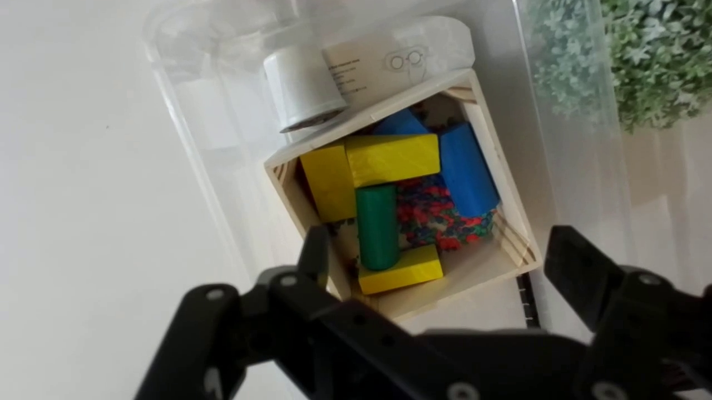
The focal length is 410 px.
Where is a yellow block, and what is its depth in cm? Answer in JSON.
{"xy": [409, 273], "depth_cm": 29.1}
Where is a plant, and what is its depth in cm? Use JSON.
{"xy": [657, 61], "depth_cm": 19.4}
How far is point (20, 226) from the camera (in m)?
0.314
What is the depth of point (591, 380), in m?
0.072
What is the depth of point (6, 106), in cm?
29.0
